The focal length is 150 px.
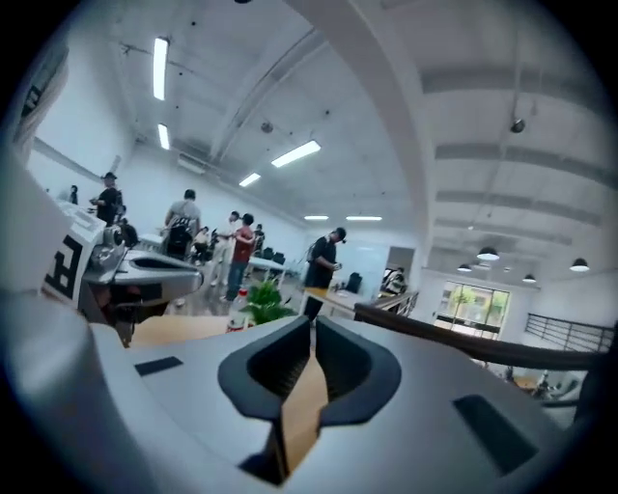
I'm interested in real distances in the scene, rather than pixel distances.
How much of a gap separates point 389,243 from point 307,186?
405.4 cm

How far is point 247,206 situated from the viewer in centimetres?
562.4

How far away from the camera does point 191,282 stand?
142 millimetres

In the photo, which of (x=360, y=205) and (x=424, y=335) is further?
(x=360, y=205)

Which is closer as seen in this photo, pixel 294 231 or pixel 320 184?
pixel 320 184

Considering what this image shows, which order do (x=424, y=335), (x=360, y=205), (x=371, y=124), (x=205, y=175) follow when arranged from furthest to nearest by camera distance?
(x=360, y=205) > (x=205, y=175) > (x=371, y=124) > (x=424, y=335)

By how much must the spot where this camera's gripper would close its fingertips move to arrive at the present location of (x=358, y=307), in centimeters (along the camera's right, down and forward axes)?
(23.3, 24.6, 54.7)

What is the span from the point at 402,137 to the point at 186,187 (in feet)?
20.333

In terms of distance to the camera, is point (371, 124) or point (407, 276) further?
point (407, 276)

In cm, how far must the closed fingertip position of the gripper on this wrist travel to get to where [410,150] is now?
140.6

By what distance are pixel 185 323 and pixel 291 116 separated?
365.2cm

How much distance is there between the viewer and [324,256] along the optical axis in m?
2.355

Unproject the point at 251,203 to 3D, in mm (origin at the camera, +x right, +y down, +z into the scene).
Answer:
(-2514, -1770, 5701)

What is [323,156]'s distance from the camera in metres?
3.638

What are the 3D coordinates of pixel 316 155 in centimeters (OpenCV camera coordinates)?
(12.3, -248.9, 366.9)

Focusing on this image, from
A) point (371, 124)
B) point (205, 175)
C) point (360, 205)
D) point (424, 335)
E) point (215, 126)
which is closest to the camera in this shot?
point (424, 335)

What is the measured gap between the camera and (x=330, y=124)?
2528 mm

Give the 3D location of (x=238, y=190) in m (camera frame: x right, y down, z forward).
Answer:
(-2.888, -2.181, 5.233)

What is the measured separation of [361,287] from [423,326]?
581.6 cm

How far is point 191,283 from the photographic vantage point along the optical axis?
0.466 ft

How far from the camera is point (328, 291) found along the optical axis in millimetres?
2302

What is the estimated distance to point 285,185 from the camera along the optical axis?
19.412 feet

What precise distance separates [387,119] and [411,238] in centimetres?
546.1

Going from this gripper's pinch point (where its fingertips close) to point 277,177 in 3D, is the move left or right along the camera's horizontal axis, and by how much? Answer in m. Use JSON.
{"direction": "left", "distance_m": 1.331}

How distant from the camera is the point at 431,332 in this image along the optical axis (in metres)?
0.449

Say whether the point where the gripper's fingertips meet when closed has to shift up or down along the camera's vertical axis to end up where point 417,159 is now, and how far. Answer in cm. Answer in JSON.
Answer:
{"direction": "up", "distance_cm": 78.9}

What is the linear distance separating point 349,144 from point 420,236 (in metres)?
2.664
